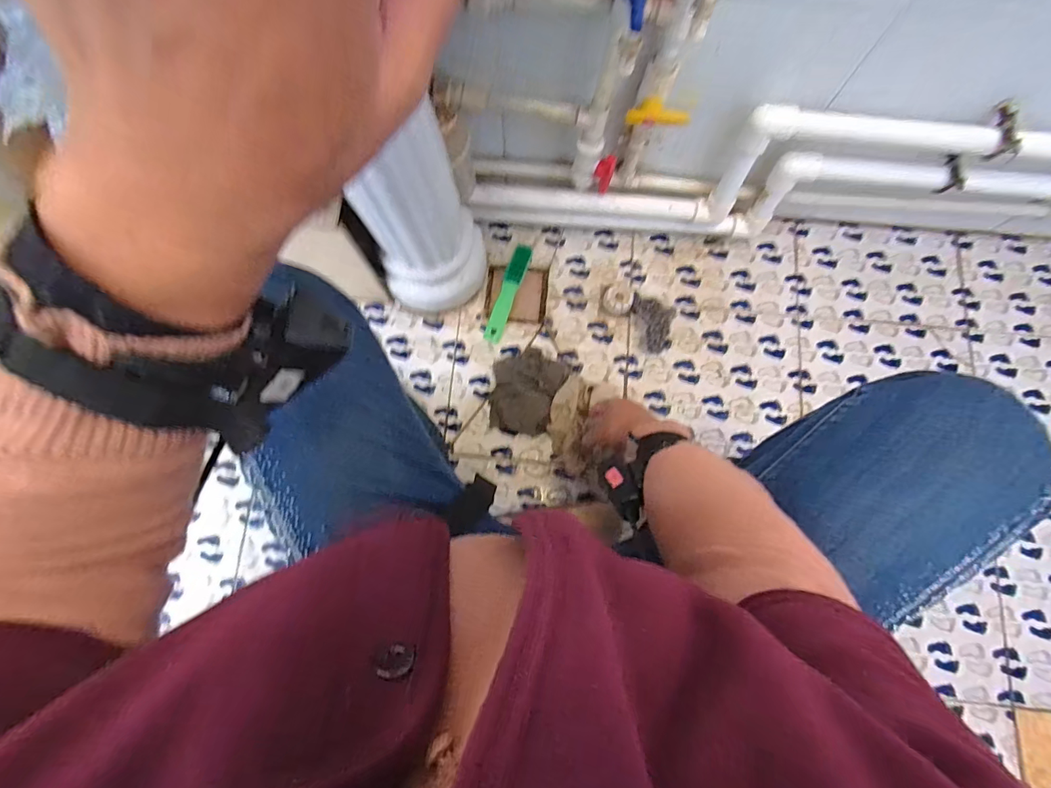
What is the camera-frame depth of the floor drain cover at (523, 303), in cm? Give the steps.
Opposite edges: (485, 295), (547, 295)
True span across the line of sight ≈ 11.3 cm
Apparent span = 547 − 485 = 62 px
Focal length ≈ 470 px
Depth = focal length × true span ÷ apparent span = 470 × 11.3 ÷ 62 = 85.7 cm
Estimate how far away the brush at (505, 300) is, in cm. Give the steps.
Opposite edges: (527, 245), (488, 342)
True span across the line of sight ≈ 18.8 cm
Apparent span = √((527 − 488)² + (342 − 245)²) = 105 px
Depth = focal length × true span ÷ apparent span = 470 × 18.8 ÷ 105 = 84.2 cm
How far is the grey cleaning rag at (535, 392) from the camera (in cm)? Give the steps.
Opposite edges: (531, 347), (531, 437)
True span across the line of sight ≈ 15.1 cm
Apparent span = 437 − 347 = 90 px
Depth = focal length × true span ÷ apparent span = 470 × 15.1 ÷ 90 = 78.9 cm
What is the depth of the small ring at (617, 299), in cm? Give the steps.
Opposite edges: (600, 300), (634, 300)
True span across the line of sight ≈ 6.1 cm
Apparent span = 634 − 600 = 34 px
Depth = focal length × true span ÷ apparent span = 470 × 6.1 ÷ 34 = 84.3 cm
